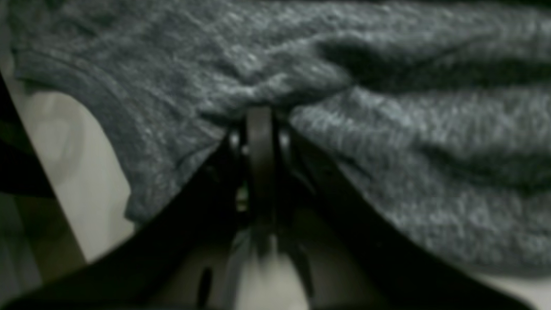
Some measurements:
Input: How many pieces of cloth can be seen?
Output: Just one.
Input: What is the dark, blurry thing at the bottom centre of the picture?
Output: It is the gripper of the robot or hand-held tool that carries the camera.
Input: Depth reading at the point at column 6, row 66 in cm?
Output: 26.7
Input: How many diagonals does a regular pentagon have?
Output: A regular pentagon has five diagonals.
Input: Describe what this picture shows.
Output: A crumpled piece of heathered fabric lies on a pale surface, seen from close up. The dark, blurry shape of a gripper reaches in from the bottom centre and meets the fabric. The upper left corner is very dark.
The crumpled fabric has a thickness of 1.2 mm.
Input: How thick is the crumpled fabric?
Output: The fabric is 1.2 mm thick.
